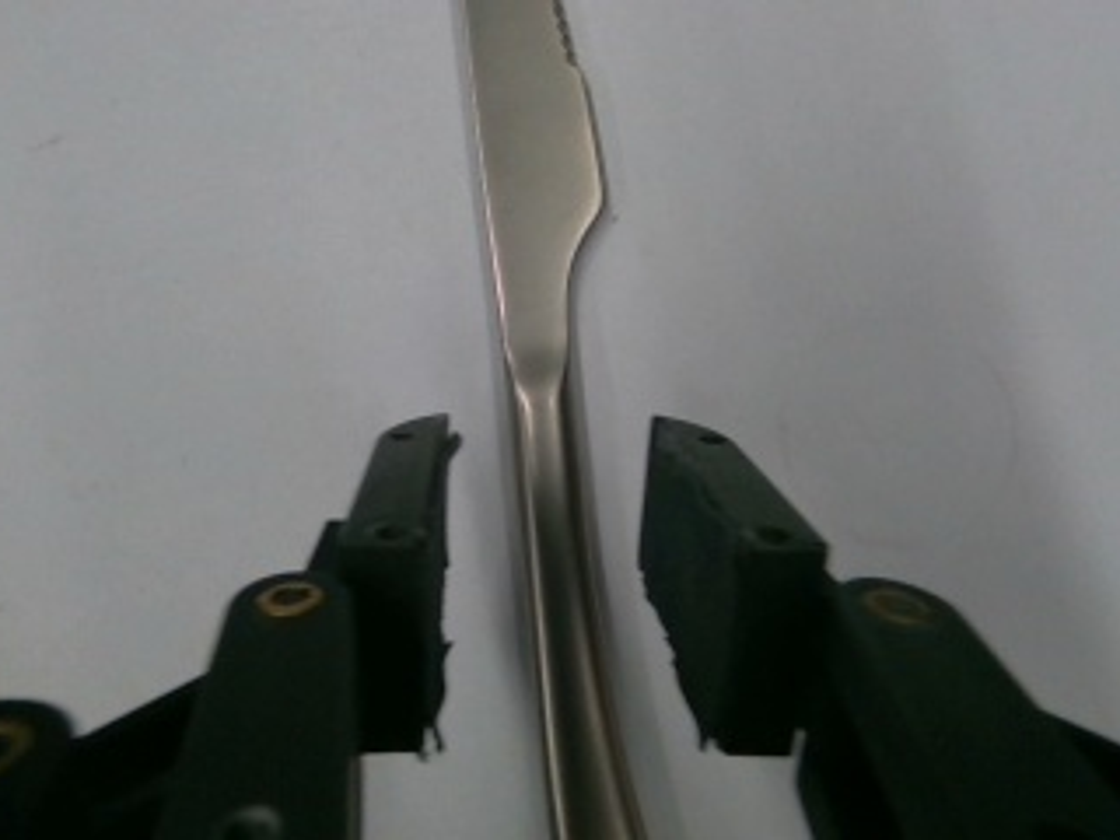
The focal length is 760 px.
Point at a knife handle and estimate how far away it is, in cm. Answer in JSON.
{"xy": [593, 799], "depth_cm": 12.2}
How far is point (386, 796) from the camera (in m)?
0.127
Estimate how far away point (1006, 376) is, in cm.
13.0
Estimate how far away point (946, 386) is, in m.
0.131
